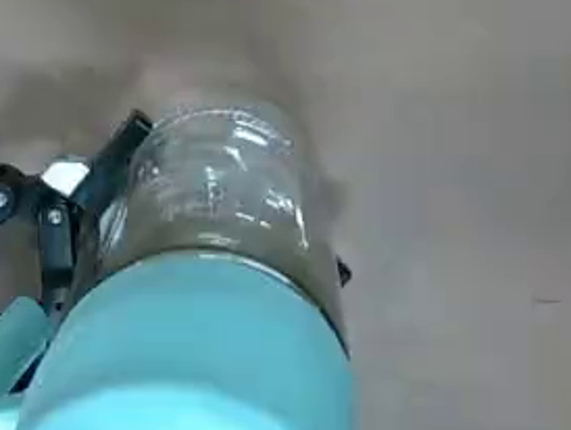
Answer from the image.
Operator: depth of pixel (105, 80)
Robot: About 30.1 cm.
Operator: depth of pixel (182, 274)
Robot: About 15.0 cm.
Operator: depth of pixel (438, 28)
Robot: About 30.4 cm.
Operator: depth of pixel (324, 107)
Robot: About 31.0 cm.
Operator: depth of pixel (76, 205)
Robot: About 26.7 cm.
